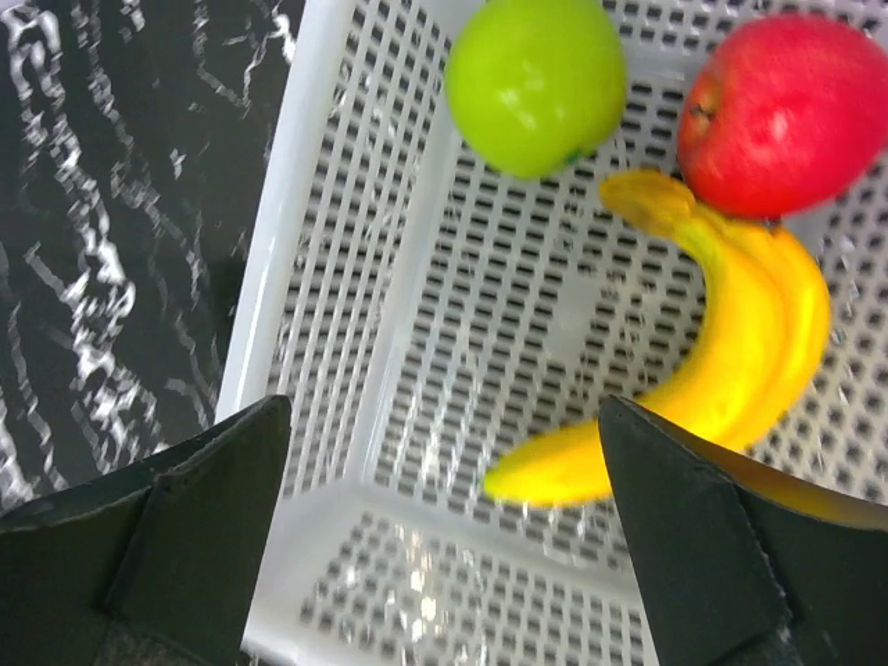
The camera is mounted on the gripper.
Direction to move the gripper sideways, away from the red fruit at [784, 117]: left.
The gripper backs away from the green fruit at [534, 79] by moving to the left.
